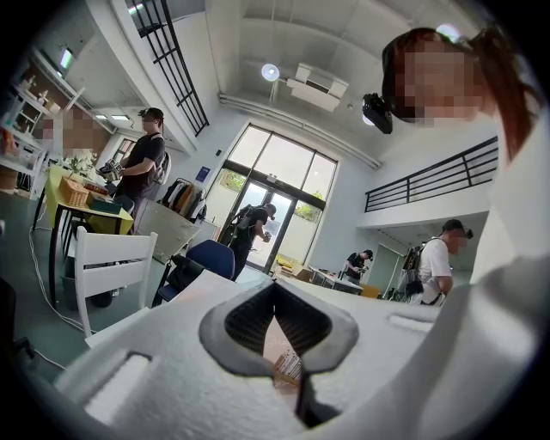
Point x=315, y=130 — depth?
~3.69 m

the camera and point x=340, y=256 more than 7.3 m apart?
No

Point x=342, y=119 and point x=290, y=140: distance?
~2.03 m

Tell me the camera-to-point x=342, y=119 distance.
~3.62 m

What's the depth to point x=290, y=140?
~4.23 m

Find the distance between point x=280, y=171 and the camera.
~4.08 m

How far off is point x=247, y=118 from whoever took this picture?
~3.84 m

